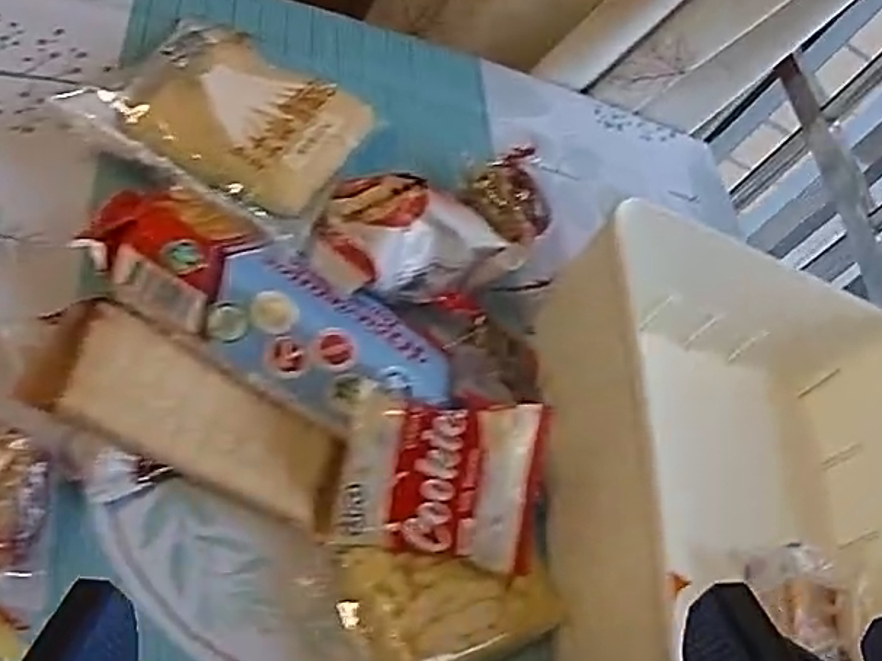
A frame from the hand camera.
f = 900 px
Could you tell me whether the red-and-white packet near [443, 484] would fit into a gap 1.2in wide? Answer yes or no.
no

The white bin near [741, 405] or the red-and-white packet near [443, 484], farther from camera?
the white bin

